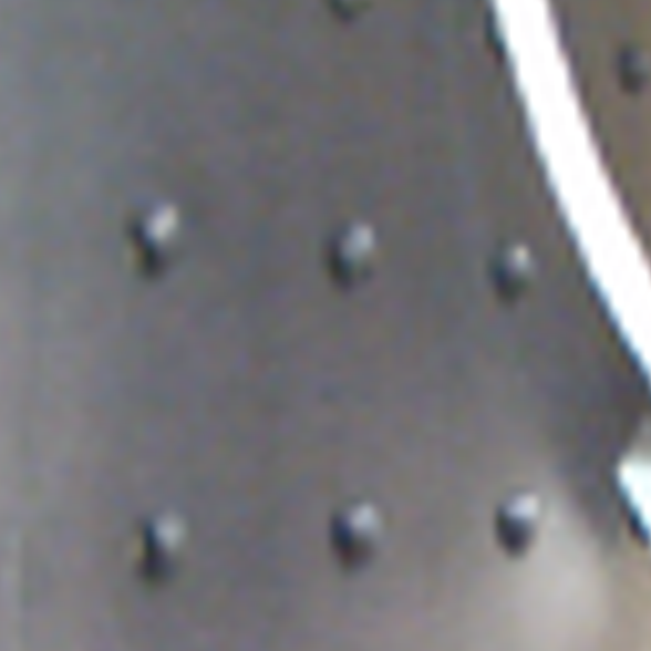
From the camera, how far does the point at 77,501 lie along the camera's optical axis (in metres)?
0.110

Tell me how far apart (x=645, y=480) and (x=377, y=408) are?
3.5cm

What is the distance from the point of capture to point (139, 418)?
11.5 centimetres

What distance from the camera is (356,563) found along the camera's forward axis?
127 mm

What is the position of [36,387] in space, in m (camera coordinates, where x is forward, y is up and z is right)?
(0.109, -0.004, -0.029)

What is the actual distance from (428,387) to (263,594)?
0.029 metres

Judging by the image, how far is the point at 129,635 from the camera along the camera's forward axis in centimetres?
11.2

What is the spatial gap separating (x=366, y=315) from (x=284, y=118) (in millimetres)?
20

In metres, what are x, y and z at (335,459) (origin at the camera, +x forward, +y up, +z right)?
(0.126, -0.012, 0.001)

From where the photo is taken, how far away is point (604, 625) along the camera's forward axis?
0.482ft

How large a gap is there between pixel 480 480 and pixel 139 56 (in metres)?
0.058

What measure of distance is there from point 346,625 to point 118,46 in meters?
0.055

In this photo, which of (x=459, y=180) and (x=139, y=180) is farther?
(x=459, y=180)

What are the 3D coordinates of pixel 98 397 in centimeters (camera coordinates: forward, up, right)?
(11.2, -0.5, -2.4)

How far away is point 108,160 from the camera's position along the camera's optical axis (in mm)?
115

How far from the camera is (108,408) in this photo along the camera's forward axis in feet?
0.370

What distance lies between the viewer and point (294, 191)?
12.6 centimetres

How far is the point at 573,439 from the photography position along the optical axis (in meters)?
0.146

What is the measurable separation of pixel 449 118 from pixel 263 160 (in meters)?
0.027
